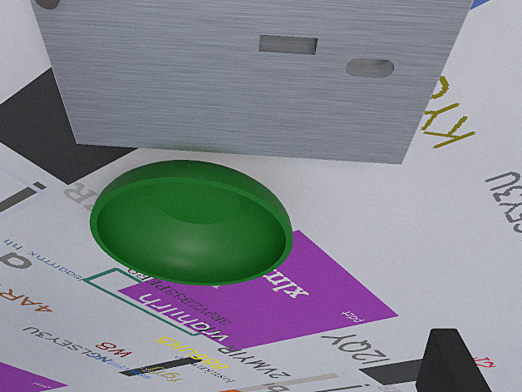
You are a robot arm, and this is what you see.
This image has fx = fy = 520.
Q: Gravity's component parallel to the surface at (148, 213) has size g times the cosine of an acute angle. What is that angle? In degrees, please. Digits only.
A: 68
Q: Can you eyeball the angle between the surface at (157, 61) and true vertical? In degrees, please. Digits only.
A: 90
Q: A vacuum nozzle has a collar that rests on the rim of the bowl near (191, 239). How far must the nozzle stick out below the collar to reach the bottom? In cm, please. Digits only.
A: 2
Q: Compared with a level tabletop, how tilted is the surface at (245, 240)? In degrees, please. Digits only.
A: 32
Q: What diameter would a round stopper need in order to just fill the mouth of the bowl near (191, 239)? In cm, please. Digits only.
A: 8
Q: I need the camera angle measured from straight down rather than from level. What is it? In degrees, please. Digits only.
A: 54
